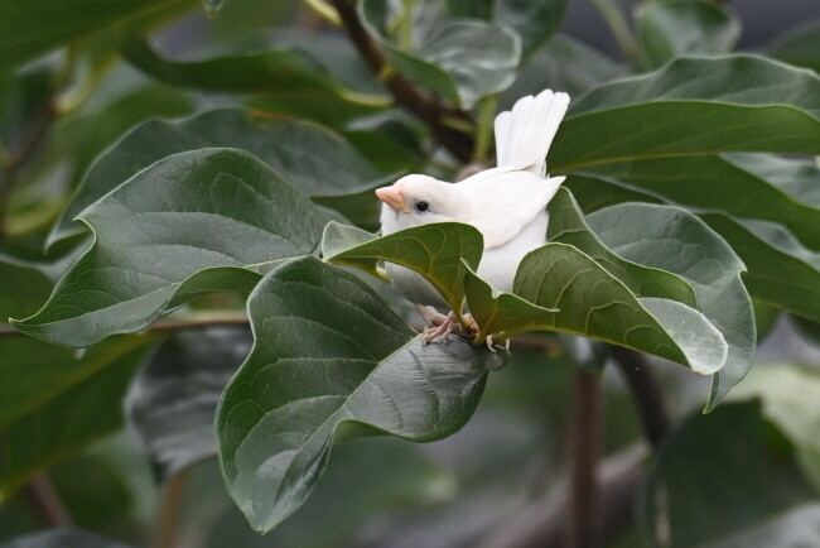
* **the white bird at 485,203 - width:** 0.06 meters
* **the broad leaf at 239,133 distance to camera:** 0.91 meters
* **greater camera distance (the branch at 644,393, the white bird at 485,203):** the branch
